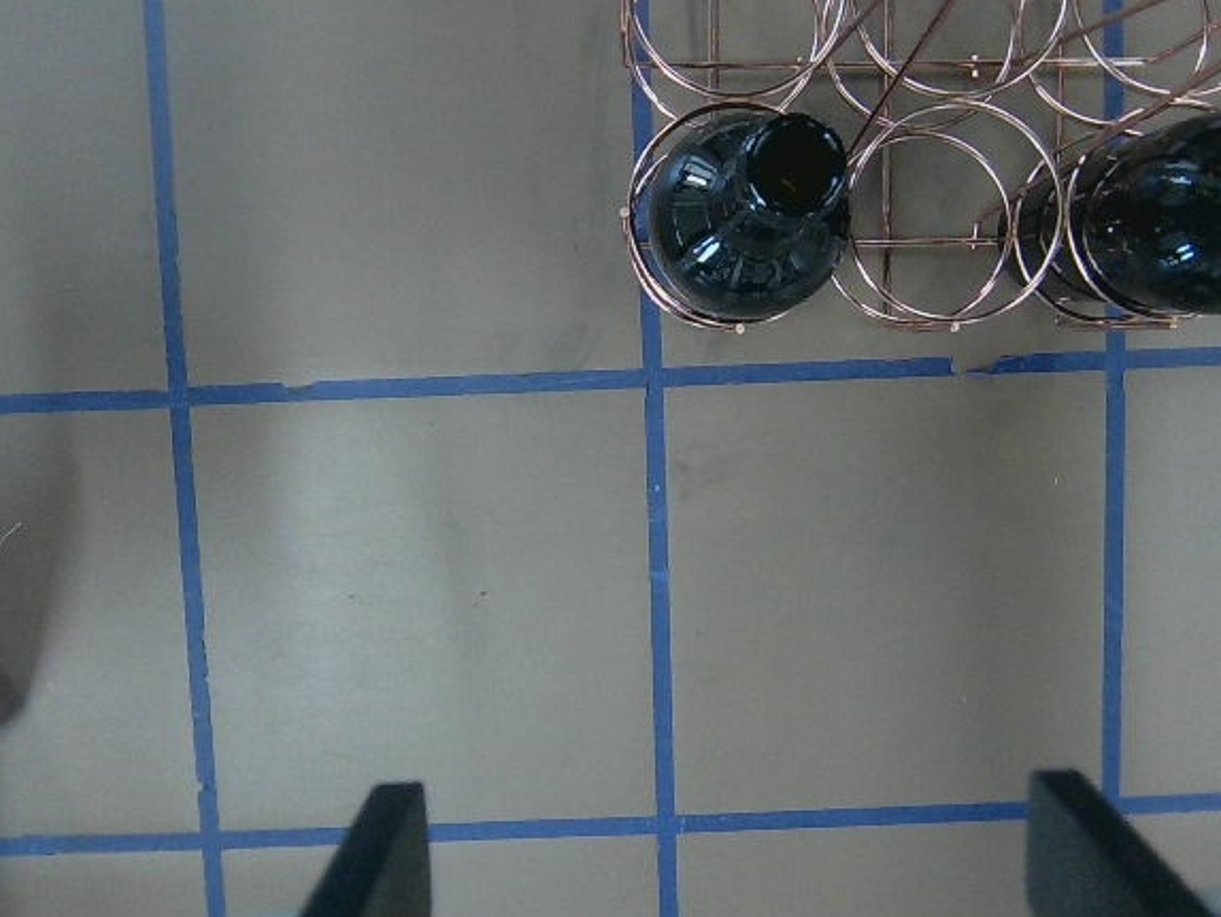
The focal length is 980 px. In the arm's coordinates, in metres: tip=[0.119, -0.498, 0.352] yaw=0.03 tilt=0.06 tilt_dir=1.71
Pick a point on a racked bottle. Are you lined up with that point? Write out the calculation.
Racked bottle: at (749, 207)
Where the gripper would land: (678, 526)
Offset right in the image ≈ 0.015 m
Offset up in the image ≈ 0.115 m
Image right, in the arm's axes = (cos(yaw), sin(yaw)) = (cos(0.03), sin(0.03)) = (1.000, 0.030)
Image up, in the arm's axes = (-sin(yaw), cos(yaw)) = (-0.030, 1.000)
Move = offset right × image right + offset up × image up = 0.015 × (1.000, 0.030) + 0.115 × (-0.030, 1.000) = (0.012, 0.115) m
Target = tip + move = (0.119, -0.498) + (0.012, 0.115) = (0.131, -0.383) m
Distance to move = √(0.012² + 0.115²) = 0.116 m
Lined up (within 0.02 m)? 0.116 ≥ 0.02, so no
